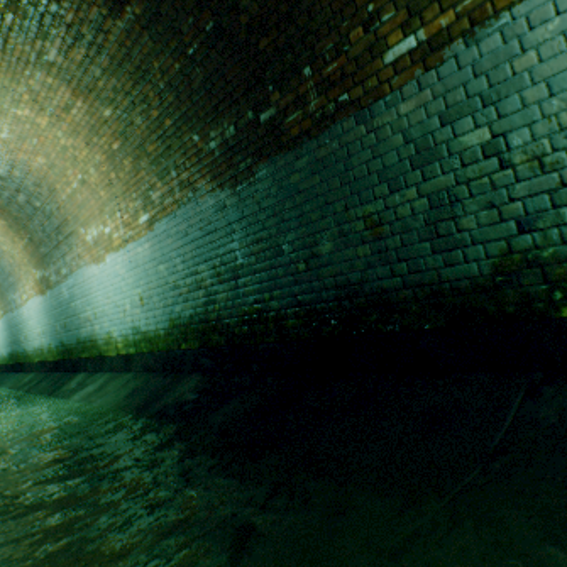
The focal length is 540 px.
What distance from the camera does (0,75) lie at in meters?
7.13

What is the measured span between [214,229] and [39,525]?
3051mm

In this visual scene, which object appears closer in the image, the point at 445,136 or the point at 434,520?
the point at 434,520

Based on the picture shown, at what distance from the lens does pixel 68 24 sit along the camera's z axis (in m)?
5.79

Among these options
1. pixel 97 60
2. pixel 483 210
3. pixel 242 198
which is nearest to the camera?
pixel 483 210

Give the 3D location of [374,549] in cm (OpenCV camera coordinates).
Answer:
(34, 95, 219)

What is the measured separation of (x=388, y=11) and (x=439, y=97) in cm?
72

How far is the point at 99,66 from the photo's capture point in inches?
248

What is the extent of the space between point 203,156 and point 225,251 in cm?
106

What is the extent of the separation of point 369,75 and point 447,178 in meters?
0.96

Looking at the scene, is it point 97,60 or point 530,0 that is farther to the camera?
point 97,60

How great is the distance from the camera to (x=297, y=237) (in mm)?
4637

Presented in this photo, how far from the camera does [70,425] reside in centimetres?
674

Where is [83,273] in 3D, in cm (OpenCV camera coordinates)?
(-373, -29, 1040)

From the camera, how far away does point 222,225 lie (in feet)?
18.7

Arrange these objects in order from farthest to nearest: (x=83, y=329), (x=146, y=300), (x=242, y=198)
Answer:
(x=83, y=329) → (x=146, y=300) → (x=242, y=198)

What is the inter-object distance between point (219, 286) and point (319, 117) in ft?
8.11

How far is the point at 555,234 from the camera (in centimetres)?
276

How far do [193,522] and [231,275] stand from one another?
2.81 meters

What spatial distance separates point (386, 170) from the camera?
11.9 ft

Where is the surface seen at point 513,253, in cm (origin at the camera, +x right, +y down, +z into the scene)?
(128, -19, 298)

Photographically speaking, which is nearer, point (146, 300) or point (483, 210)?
point (483, 210)

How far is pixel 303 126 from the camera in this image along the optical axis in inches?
168
